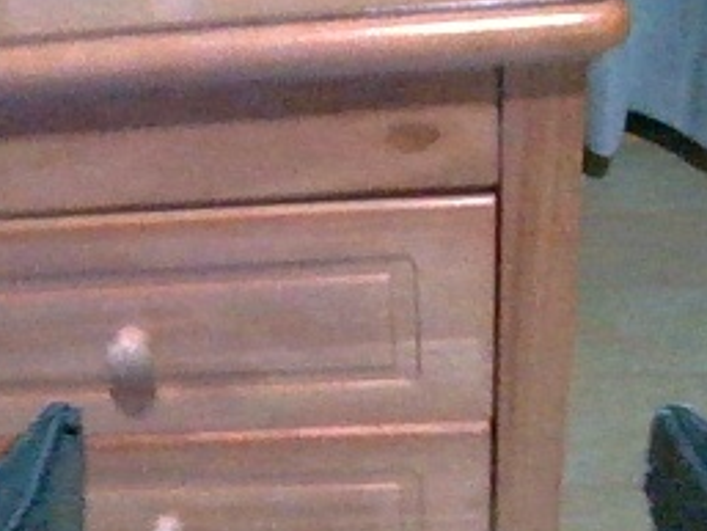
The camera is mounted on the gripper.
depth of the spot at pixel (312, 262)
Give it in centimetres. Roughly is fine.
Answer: 55 cm
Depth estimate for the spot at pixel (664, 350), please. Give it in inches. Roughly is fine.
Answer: 41 in
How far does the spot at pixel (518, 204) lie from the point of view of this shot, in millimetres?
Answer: 528 mm
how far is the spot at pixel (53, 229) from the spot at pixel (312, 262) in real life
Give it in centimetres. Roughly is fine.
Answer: 13 cm
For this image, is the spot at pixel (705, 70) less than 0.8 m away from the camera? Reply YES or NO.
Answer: NO
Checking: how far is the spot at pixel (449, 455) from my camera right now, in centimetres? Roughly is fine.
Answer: 64 cm
